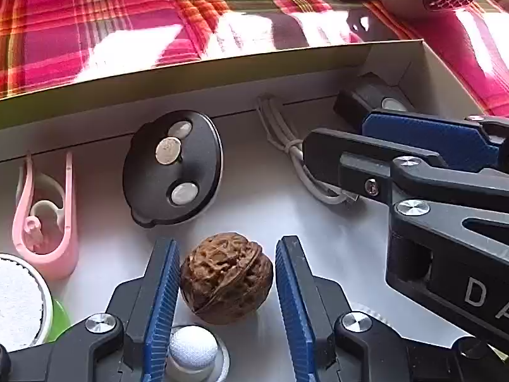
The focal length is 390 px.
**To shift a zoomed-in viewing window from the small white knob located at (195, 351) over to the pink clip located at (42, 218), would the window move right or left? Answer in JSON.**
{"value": "left"}

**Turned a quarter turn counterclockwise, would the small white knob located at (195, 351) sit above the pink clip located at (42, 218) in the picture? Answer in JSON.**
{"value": "yes"}

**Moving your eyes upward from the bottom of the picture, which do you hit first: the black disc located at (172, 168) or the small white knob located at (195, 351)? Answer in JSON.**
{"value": "the small white knob"}

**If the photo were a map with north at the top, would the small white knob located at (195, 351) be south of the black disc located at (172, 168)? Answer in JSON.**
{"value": "yes"}

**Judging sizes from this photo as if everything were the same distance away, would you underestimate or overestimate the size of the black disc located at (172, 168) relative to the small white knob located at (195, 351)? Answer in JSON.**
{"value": "underestimate"}

